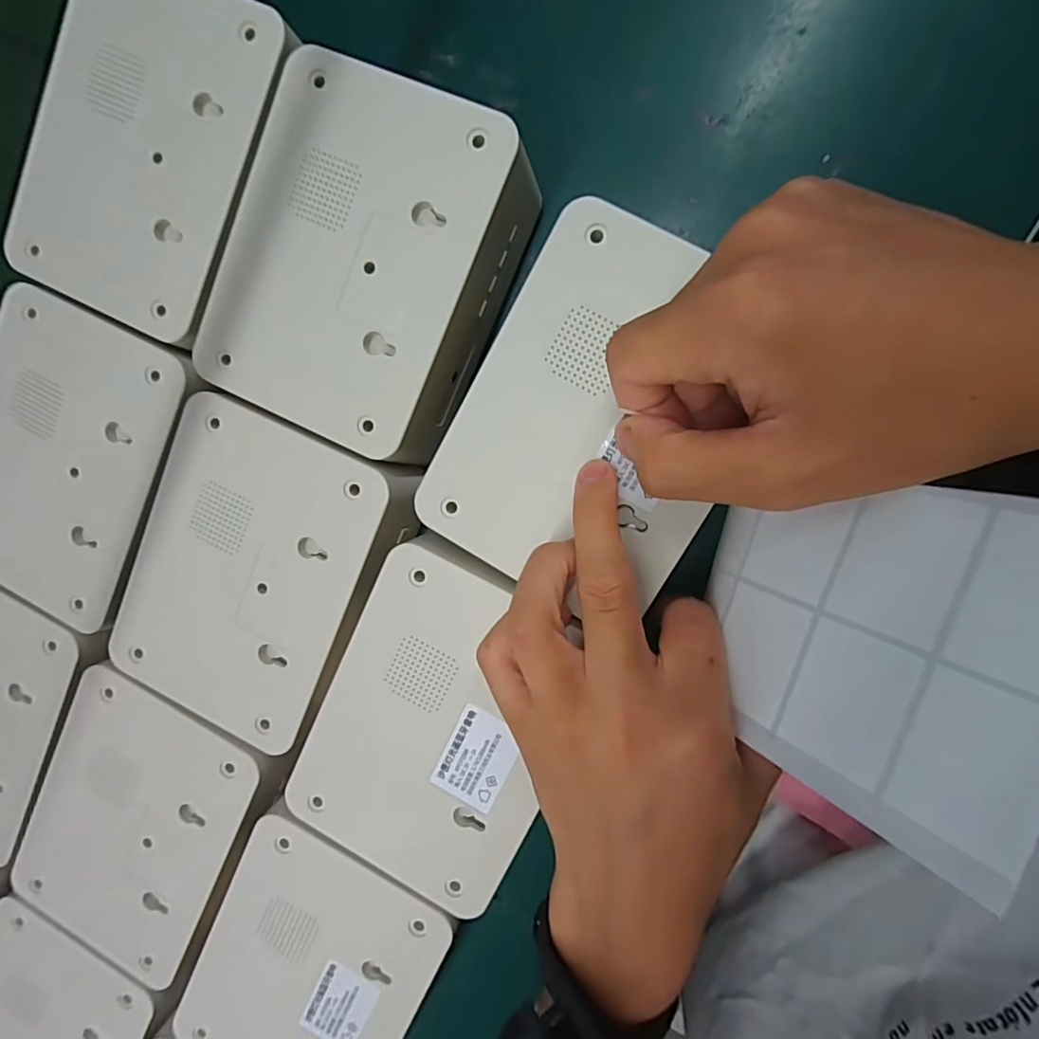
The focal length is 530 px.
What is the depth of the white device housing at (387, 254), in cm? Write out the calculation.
Endpoints: (437, 87), (312, 434)
Real size ~ 15.8 cm
Size in the image = sqrt((437 - 312)**2 + (434 - 87)**2) = 369 px
Distance = focal length * real size / size in the image = 530 * 15.8 / 369 = 22.7 cm
